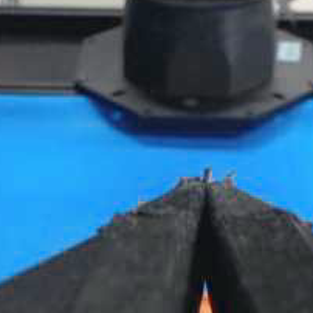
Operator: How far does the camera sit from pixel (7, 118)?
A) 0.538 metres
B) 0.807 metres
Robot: B
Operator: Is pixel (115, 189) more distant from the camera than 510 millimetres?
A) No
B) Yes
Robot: B
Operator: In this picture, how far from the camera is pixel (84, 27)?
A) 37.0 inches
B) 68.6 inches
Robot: A
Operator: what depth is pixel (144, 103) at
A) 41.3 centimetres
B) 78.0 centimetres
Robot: B
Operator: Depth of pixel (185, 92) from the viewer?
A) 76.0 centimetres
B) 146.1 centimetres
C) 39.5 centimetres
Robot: A
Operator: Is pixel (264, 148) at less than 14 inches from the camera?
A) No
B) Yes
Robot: A
